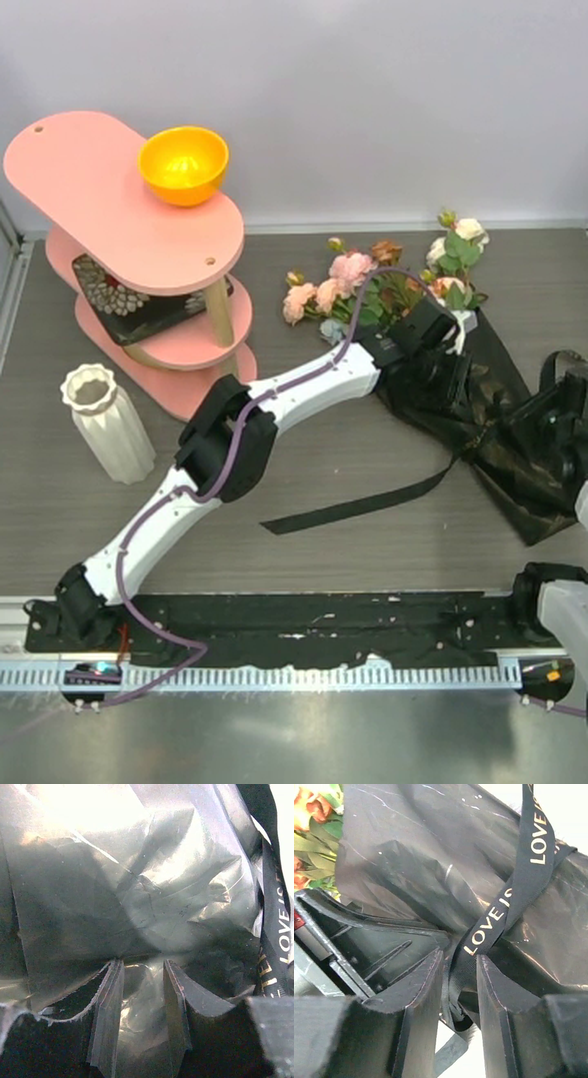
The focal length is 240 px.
* **fingers to the black ribbon at (536,839) forward along the gripper's axis (centimeters):** 5.9
* **the black ribbon at (536,839) left or right of hand:** right
